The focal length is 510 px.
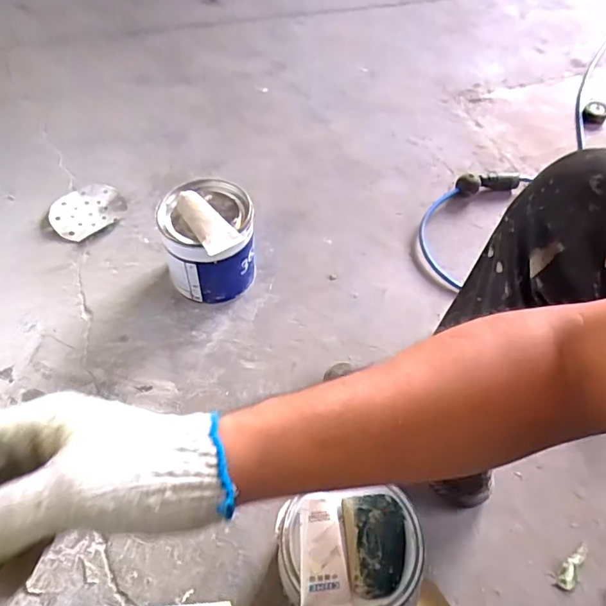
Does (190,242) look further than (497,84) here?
No

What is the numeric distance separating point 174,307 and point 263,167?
15.58 inches

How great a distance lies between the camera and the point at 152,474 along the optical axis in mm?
223

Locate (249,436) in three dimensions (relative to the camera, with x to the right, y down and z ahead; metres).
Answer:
(-0.026, 0.066, 0.250)

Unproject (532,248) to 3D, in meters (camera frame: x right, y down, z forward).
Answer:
(0.189, -0.045, 0.417)

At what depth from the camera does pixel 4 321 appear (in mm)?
853

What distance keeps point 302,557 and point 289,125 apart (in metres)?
0.970

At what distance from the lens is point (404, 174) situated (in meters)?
1.138

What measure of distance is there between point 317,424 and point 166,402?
560 mm

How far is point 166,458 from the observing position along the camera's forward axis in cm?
23.0

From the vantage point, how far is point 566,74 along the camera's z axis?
1624mm

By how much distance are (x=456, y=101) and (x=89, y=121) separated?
3.223 feet

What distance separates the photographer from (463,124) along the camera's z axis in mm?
1320

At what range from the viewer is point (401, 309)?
89.1 cm

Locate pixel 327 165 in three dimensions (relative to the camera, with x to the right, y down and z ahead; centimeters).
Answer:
(5.6, -31.0, 114.0)

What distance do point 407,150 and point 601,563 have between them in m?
0.916

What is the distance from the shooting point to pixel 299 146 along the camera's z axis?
1.159 meters

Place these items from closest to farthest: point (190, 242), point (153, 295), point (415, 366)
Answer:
point (415, 366) < point (190, 242) < point (153, 295)

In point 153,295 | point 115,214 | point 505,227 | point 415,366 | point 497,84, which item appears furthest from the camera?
point 497,84

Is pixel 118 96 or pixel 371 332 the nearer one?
pixel 371 332

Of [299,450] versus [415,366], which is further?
[415,366]

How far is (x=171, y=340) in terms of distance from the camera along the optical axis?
83.4cm

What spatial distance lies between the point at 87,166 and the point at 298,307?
58.5cm
